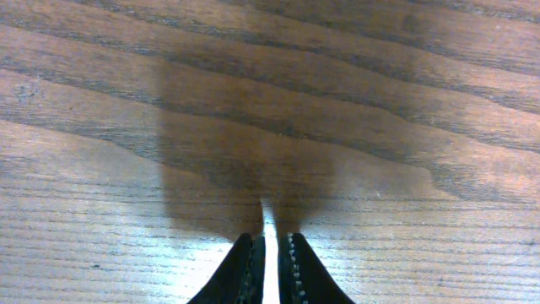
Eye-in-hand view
**Question:** What's the depth to the surface at (400,164)? Tell me briefly.
**Answer:** It's roughly 0.096 m from the lens.

**Question:** Depth of the surface at (332,82) from the viewer? Tell me briefly.
**Answer:** Roughly 0.088 m from the viewpoint.

**Question:** Please tell me the depth of the surface at (249,227) as seen from the camera. Tell me briefly.
**Answer:** Its depth is about 0.099 m.

